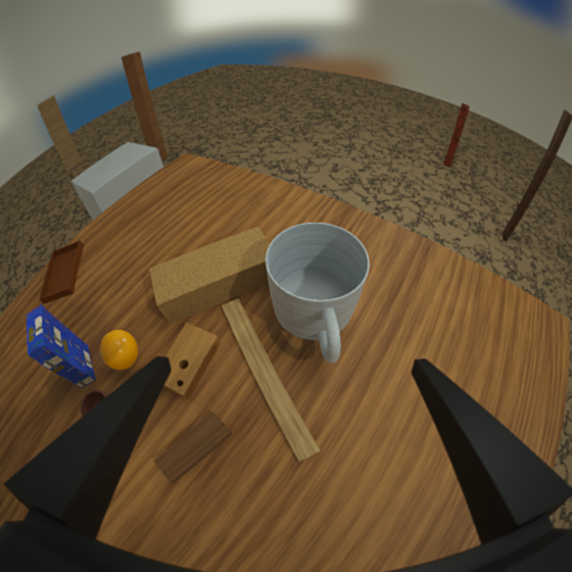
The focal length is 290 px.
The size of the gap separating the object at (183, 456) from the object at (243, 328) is 4.0 centimetres.
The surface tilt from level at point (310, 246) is 89 deg.
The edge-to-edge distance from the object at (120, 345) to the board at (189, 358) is 2.8 centimetres.
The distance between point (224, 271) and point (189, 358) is 8.9 centimetres.
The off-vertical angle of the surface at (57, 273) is 89 deg.
